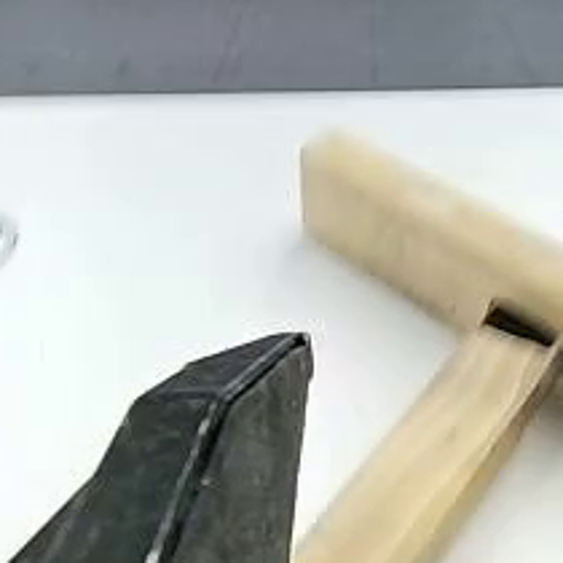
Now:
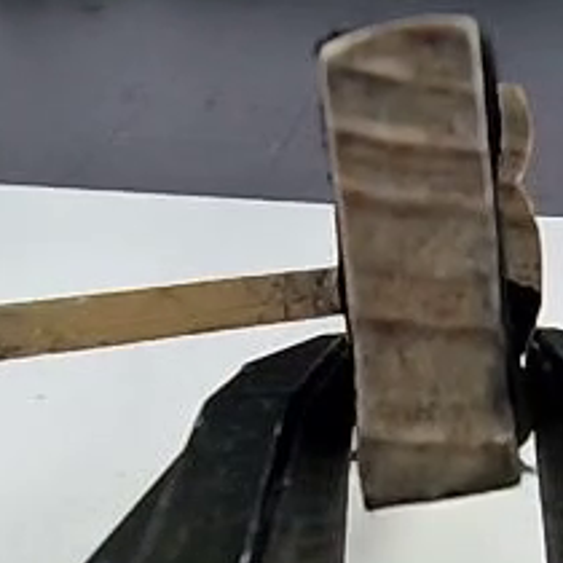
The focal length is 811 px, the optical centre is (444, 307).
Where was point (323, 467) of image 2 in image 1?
on the gripper
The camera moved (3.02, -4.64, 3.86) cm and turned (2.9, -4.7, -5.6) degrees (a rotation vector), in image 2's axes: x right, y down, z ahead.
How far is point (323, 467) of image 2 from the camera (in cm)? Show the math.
Match in image 1: it moves with the camera, so can't triangulate
Estimated depth ≈ 8.1 cm
